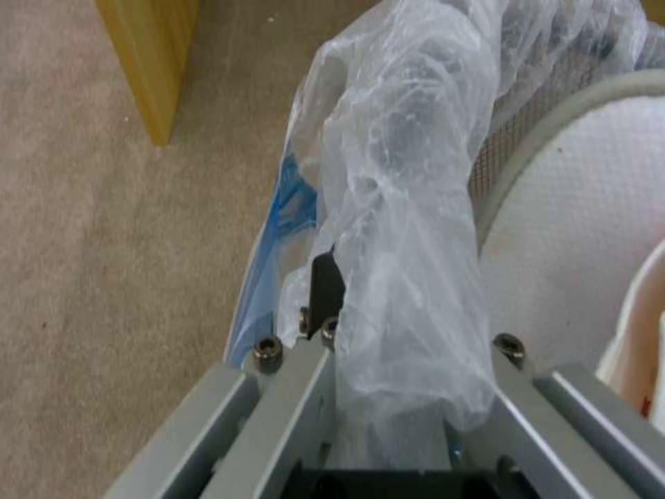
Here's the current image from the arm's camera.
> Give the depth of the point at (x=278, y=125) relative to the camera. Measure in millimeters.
617 millimeters
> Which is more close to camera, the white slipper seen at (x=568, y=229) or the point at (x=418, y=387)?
the point at (x=418, y=387)
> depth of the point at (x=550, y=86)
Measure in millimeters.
155 millimeters
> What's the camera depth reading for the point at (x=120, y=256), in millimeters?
494 millimeters
